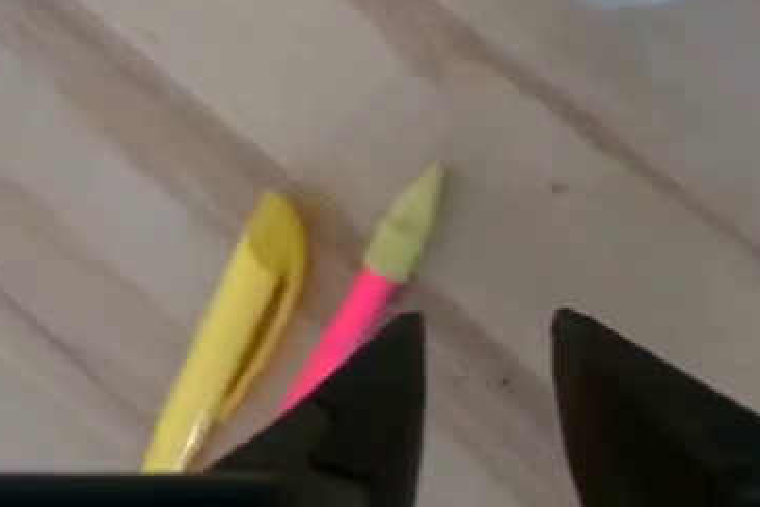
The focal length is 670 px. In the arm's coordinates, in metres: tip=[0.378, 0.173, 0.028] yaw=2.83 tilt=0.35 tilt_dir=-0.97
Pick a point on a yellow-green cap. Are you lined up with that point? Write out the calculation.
Yellow-green cap: pixel (405, 229)
Spot straight below the gripper: (513, 290)
Error right in the image ~ -0.022 m
Error up in the image ~ 0.012 m
Image right, in the arm's axes = (cos(yaw), sin(yaw)) = (cos(2.83), sin(2.83)) = (-0.952, 0.307)
Image up, in the arm's axes = (-sin(yaw), cos(yaw)) = (-0.307, -0.952)
Move = error right * image right + error up * image up = -0.022 * (-0.952, 0.307) + 0.012 * (-0.307, -0.952) = (0.017, -0.018) m
Goal = tip + move = (0.378, 0.173) + (0.017, -0.018) = (0.395, 0.155) m
Length of the move = sqrt(0.017**2 + (-0.018)**2) = 0.025 m
Lined up (within 0.02 m)? 0.025 >= 0.02, so no
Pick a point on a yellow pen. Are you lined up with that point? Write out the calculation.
Yellow pen: pixel (231, 327)
Spot straight below the gripper: (513, 290)
Error right in the image ~ -0.060 m
Error up in the image ~ -0.010 m
Image right, in the arm's axes = (cos(yaw), sin(yaw)) = (cos(2.83), sin(2.83)) = (-0.952, 0.307)
Image up, in the arm's axes = (-sin(yaw), cos(yaw)) = (-0.307, -0.952)
Move = error right * image right + error up * image up = -0.060 * (-0.952, 0.307) + (-0.010) * (-0.307, -0.952) = (0.060, -0.009) m
Goal = tip + move = (0.378, 0.173) + (0.060, -0.009) = (0.438, 0.164) m
Length of the move = sqrt(0.060**2 + (-0.009)**2) = 0.061 m
Lined up (within 0.02 m)? 0.061 >= 0.02, so no
